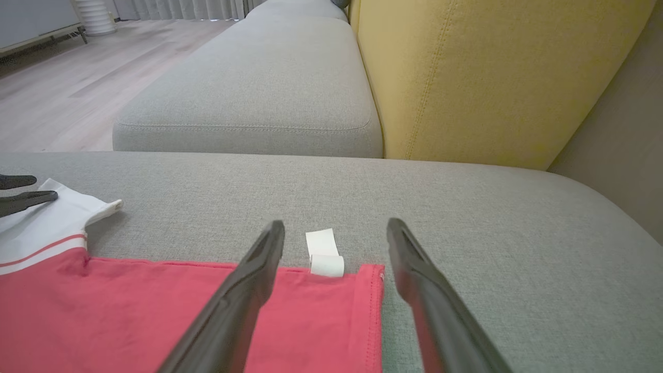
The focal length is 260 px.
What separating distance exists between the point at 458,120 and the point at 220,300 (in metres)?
0.436

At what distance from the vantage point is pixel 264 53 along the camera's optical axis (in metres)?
0.692

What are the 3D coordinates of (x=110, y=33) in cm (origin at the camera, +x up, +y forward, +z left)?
(173.6, 243.4, 222.3)

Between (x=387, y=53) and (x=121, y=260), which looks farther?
(x=387, y=53)

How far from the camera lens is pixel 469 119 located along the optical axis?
1.304 ft

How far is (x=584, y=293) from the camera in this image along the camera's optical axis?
8.18 inches

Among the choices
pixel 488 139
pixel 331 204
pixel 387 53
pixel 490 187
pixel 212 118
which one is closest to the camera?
pixel 331 204

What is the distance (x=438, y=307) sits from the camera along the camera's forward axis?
0.228 feet

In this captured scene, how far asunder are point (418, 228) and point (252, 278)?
202 mm

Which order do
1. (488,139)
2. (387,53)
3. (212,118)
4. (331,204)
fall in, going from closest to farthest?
(331,204)
(488,139)
(212,118)
(387,53)

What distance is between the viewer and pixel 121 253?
0.212 m

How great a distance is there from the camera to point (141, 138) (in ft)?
1.564

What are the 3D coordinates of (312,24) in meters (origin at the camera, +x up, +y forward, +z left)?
(0.765, 1.057, 0.080)

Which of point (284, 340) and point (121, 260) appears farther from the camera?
point (121, 260)

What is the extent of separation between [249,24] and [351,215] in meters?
1.153

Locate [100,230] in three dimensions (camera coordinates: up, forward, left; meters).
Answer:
(-0.022, 0.230, 0.214)

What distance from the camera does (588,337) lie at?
7.15 inches

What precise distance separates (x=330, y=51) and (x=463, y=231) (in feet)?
2.409

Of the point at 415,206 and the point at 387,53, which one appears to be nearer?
the point at 415,206

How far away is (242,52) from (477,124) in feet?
2.101

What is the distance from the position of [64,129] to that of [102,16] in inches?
86.75

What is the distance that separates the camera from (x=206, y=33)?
7.915 feet

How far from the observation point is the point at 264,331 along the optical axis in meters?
0.167
